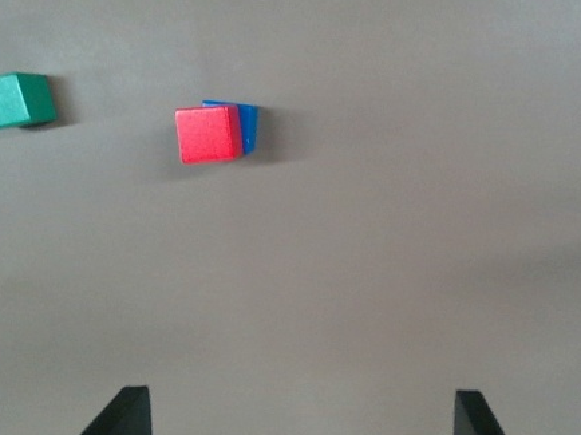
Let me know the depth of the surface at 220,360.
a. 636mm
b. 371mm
a. 636mm
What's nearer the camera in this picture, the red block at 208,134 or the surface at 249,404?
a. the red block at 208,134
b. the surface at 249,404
a. the red block at 208,134
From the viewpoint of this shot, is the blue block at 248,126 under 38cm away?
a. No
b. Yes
a. No
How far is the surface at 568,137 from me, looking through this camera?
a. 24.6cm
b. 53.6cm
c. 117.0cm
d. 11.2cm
b. 53.6cm
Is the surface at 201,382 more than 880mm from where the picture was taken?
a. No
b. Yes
a. No
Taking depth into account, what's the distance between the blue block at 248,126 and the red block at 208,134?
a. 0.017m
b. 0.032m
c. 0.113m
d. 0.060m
d. 0.060m
